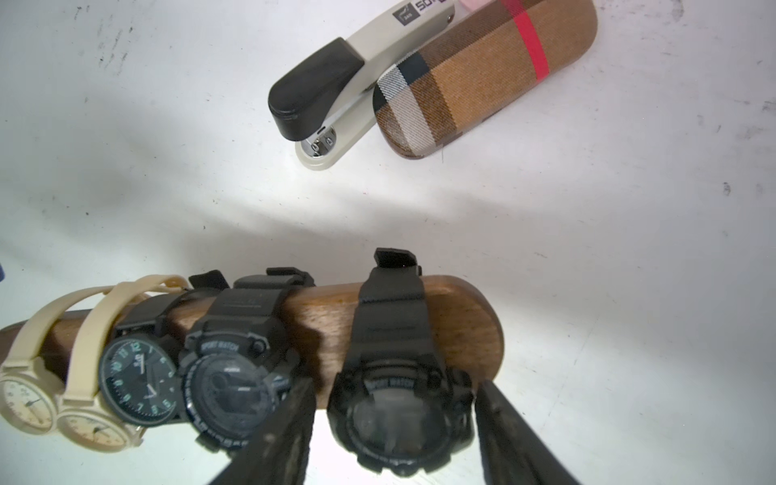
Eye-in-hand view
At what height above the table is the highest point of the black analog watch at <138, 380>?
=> About 102 mm
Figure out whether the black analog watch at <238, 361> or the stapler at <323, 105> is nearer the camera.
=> The black analog watch
